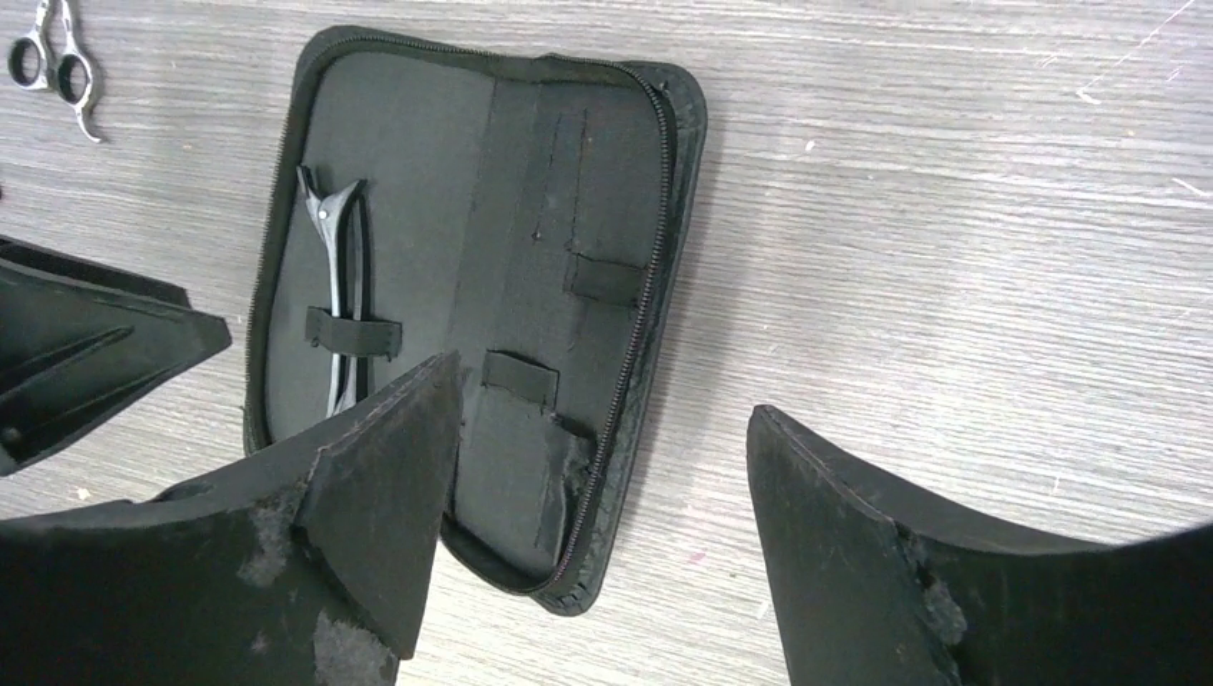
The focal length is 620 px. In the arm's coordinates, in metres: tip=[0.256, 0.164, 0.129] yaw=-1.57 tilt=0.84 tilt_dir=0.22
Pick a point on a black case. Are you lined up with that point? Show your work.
Black case: pixel (524, 157)
Going straight down, the gripper lands at: (654, 376)
Gap right in the image ≈ -0.061 m
Gap up in the image ≈ 0.088 m
Image right, in the arm's axes = (cos(yaw), sin(yaw)) = (cos(-1.57), sin(-1.57)) = (0.001, -1.000)
Image up, in the arm's axes = (-sin(yaw), cos(yaw)) = (1.000, 0.001)
Move = gap right × image right + gap up × image up = -0.061 × (0.001, -1.000) + 0.088 × (1.000, 0.001) = (0.088, 0.061) m
New position = tip + move = (0.256, 0.164) + (0.088, 0.061) = (0.344, 0.225) m
Length of the move = √(0.088² + 0.061²) = 0.107 m
Lined up (within 0.02 m)? 0.107 ≥ 0.02, so no
